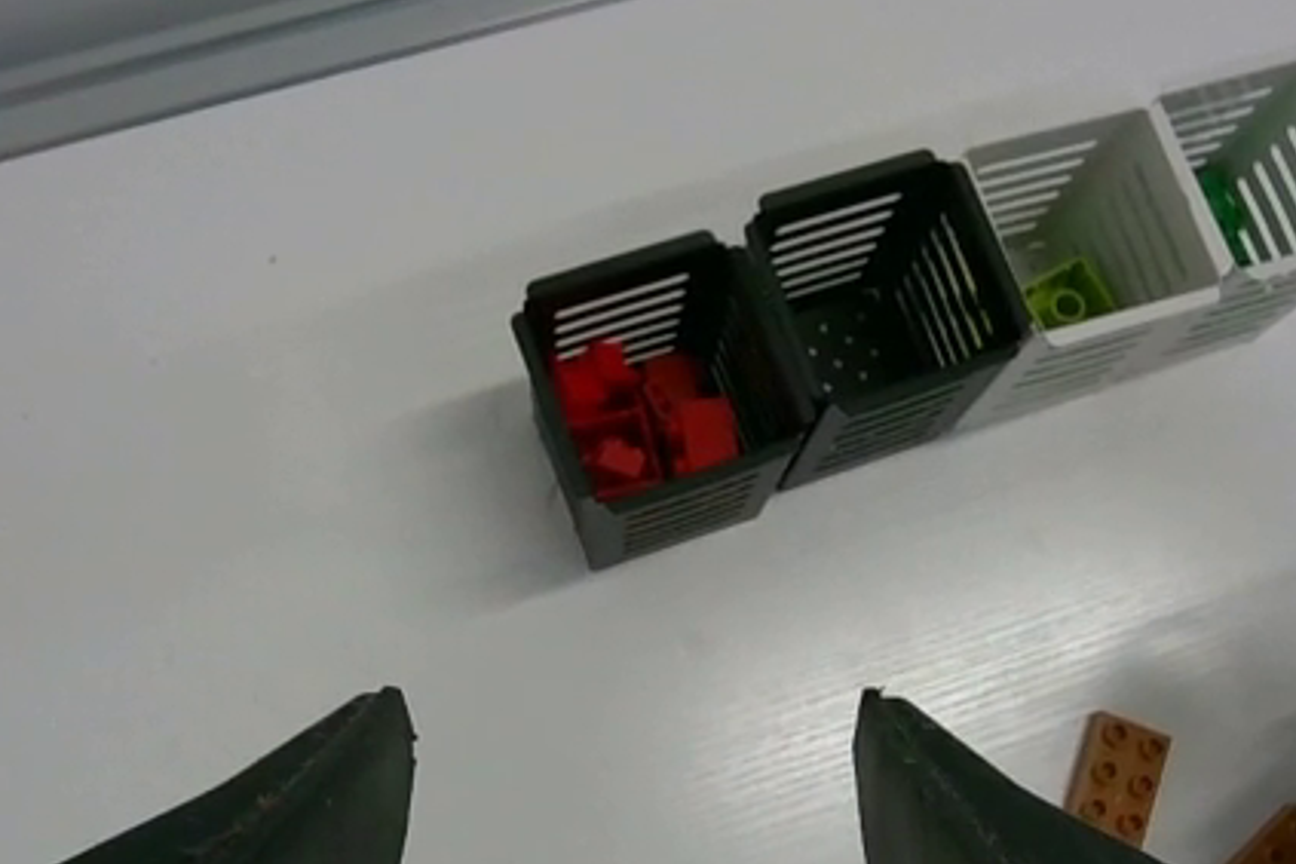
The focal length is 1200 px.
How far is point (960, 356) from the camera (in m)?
0.475
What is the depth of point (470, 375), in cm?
50.7
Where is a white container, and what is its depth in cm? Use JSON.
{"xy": [1095, 188], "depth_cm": 48.9}
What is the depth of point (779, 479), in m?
0.490
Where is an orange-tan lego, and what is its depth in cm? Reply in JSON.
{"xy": [1122, 755], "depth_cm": 48.8}
